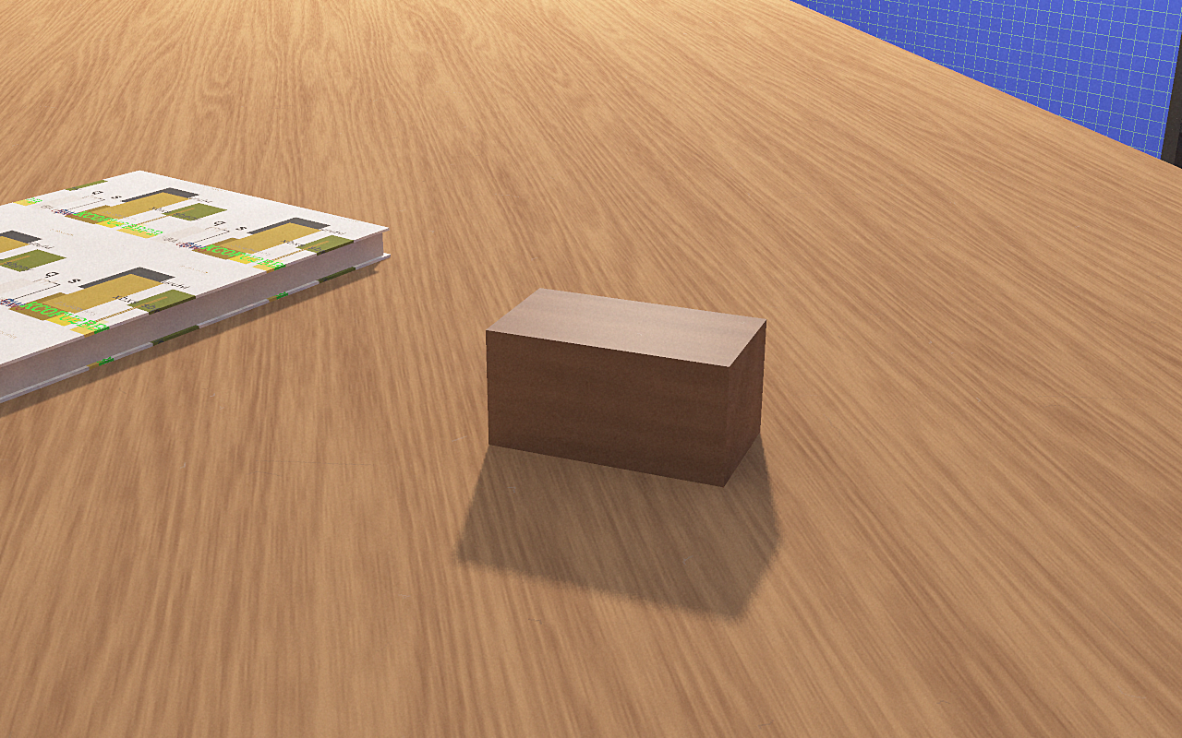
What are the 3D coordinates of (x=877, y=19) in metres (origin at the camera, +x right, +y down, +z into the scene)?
(0.663, -0.808, 3.182)

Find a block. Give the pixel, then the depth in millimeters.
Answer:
(626, 384), 343 millimeters

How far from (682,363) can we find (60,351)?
0.190m

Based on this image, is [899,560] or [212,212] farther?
[212,212]

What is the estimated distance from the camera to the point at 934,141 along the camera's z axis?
68.1 cm

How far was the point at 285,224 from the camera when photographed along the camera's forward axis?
1.670 ft

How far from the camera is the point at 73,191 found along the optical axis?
1.804 ft

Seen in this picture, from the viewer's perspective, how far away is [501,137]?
2.246 ft

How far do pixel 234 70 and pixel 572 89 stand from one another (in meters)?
0.215

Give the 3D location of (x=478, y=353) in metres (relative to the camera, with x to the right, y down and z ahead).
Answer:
(-0.035, -0.005, 0.424)

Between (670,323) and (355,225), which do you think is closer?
(670,323)

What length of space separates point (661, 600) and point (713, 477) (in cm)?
5.5

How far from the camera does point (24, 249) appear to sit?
48.1cm

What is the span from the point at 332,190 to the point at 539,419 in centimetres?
27.3

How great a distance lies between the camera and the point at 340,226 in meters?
0.507

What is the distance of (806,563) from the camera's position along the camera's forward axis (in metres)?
0.310

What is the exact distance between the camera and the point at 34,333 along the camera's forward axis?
0.407 metres
